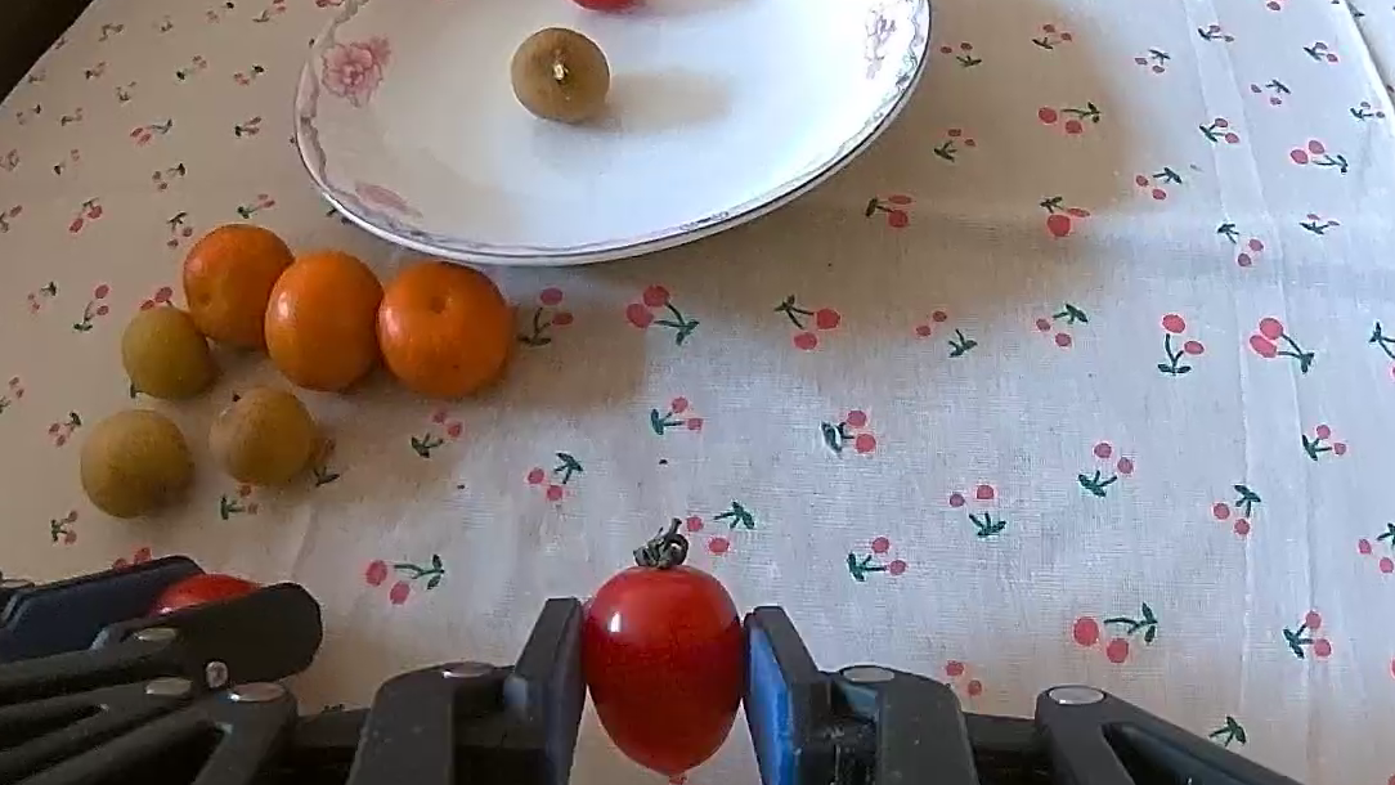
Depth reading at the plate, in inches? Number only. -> 10.8
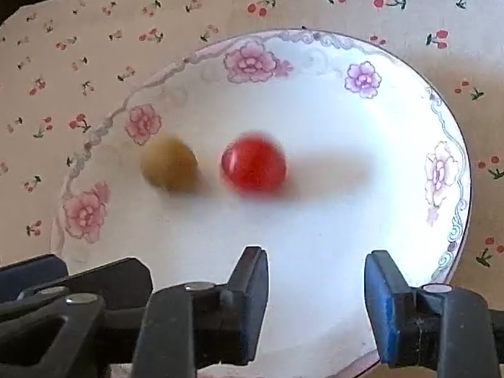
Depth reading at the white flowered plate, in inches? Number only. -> 9.4
